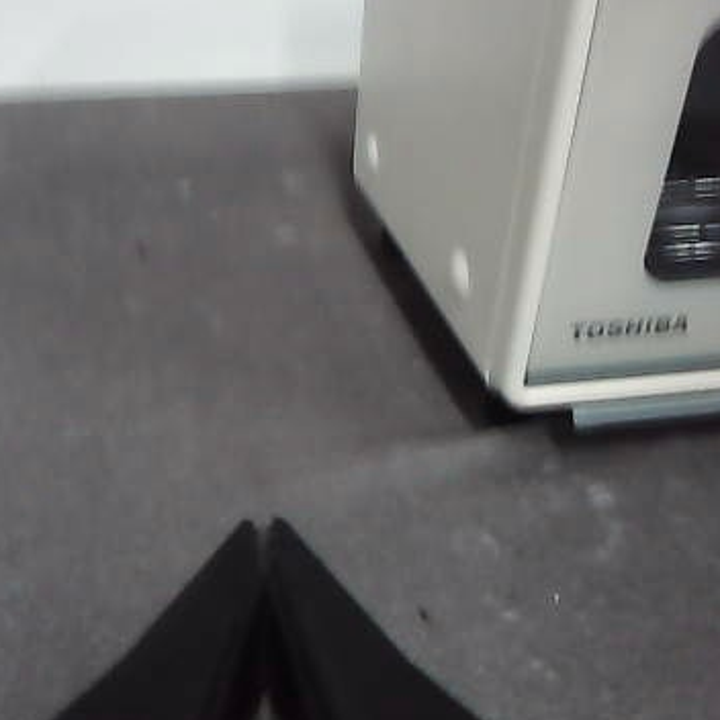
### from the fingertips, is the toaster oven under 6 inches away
no

